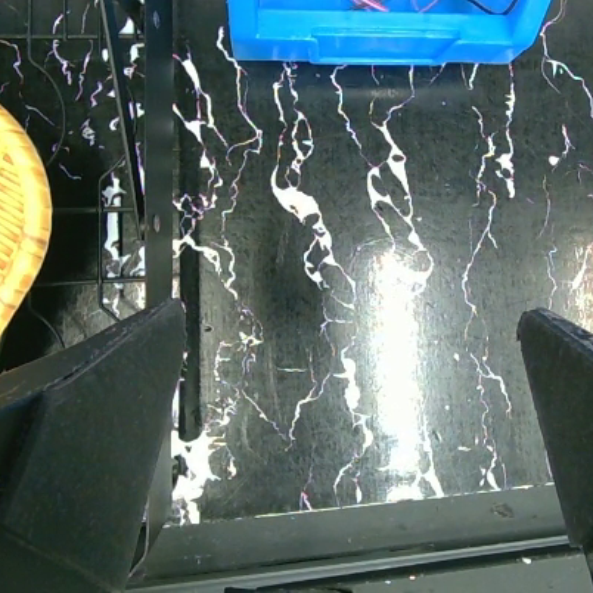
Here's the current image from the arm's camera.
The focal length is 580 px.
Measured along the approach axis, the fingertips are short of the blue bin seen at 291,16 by 7in.
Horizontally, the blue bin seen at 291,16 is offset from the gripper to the left.
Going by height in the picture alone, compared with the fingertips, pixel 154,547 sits lower.
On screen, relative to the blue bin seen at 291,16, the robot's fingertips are lower.
